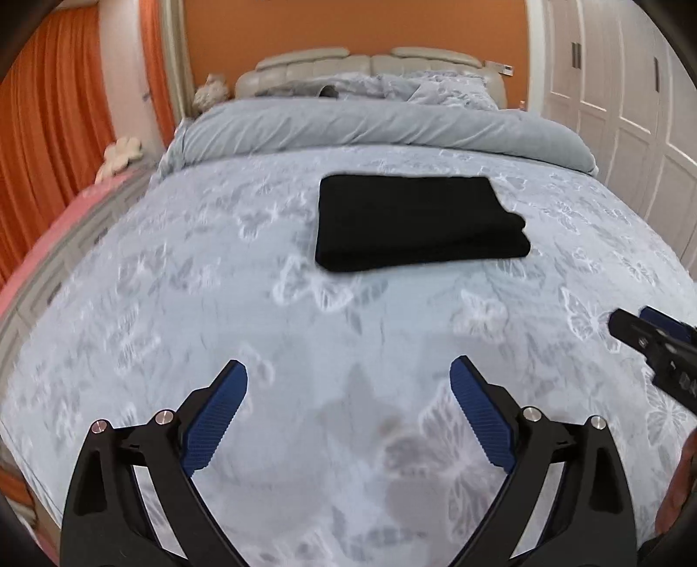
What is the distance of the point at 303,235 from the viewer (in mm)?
402

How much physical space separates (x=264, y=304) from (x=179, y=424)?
0.785ft

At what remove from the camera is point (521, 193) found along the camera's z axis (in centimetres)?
49.5

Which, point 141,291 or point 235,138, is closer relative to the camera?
point 141,291

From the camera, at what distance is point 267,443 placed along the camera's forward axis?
18.4 centimetres

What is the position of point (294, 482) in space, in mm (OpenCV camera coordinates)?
(-39, 151, 160)

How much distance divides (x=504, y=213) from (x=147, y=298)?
0.54 m

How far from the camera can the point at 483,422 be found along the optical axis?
80mm

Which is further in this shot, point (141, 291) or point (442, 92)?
point (442, 92)

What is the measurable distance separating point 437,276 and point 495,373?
0.14 metres

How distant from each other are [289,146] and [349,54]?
3.840ft

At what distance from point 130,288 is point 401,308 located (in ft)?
1.38

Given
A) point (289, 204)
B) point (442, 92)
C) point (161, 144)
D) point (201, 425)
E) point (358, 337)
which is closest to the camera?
point (201, 425)

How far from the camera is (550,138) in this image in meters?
0.63

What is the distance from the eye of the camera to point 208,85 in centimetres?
143.0

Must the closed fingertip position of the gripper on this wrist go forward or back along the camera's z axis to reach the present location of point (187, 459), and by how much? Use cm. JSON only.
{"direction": "back", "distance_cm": 7.3}

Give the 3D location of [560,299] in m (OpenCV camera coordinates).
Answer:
(0.277, 0.020, 0.266)

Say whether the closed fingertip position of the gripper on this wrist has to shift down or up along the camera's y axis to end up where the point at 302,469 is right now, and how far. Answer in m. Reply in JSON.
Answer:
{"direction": "down", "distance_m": 0.107}

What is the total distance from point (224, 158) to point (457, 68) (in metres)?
1.54

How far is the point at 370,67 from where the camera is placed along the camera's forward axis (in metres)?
1.29

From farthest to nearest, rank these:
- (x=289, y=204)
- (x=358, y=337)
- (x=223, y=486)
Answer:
(x=289, y=204)
(x=358, y=337)
(x=223, y=486)

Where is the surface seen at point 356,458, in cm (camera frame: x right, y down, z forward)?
(0.7, 13.4, 17.5)

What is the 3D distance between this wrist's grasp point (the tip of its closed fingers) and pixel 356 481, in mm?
116

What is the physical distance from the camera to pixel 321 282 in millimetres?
320

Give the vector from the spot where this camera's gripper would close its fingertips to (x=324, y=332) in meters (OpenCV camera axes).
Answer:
(-0.022, 0.014, 0.137)

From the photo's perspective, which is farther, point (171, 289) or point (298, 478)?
point (171, 289)

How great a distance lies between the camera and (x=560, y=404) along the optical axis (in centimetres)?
17.5
